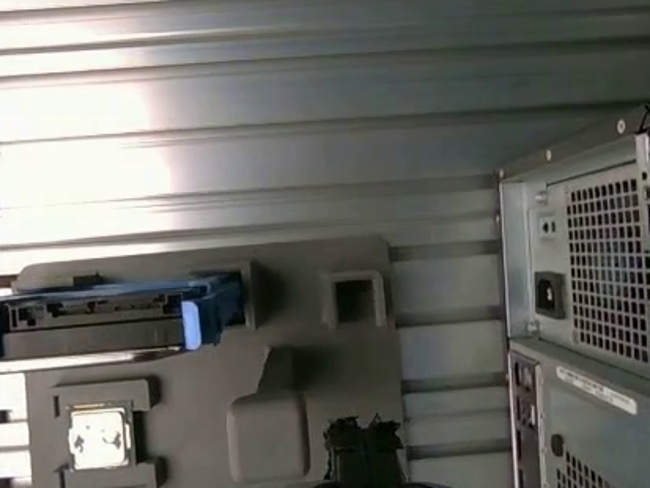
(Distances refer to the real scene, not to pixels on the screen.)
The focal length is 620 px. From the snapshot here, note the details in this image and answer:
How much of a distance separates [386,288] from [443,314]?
0.126ft

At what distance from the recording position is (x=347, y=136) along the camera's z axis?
371mm

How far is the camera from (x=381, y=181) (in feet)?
1.218

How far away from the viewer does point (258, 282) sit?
0.349 meters

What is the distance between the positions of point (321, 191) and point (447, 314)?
10.4 centimetres

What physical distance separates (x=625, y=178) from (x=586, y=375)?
0.084 meters

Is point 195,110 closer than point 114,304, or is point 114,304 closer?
point 114,304

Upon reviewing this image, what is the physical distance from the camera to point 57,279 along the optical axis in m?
0.355

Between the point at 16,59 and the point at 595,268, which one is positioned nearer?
the point at 595,268

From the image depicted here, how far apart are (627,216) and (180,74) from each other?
0.838 ft

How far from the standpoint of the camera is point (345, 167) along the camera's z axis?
371mm

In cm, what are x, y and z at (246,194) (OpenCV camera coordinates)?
(-4.7, -2.9, 36.9)

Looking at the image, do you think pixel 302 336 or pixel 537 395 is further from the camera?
pixel 302 336

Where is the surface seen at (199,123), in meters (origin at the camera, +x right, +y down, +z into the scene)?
(-0.075, -0.072, 0.368)

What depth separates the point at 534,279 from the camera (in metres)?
0.348

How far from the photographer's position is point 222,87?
1.210 ft

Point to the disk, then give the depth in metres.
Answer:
(77, 320), 0.214 metres

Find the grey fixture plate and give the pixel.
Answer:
(291, 377)

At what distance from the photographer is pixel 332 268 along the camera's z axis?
14.35 inches
